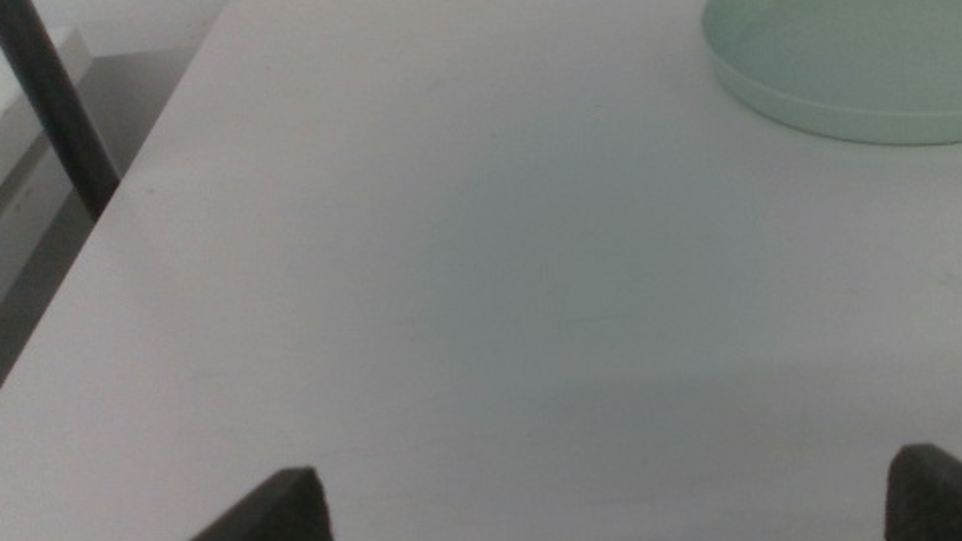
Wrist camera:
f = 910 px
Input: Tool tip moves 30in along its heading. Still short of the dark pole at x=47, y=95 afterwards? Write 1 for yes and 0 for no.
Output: 0
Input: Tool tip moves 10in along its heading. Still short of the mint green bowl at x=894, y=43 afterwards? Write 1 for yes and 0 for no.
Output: 1
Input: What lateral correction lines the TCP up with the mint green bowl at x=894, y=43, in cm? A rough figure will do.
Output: 15cm to the right.
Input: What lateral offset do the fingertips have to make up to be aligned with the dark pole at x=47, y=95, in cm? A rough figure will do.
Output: 23cm to the left.
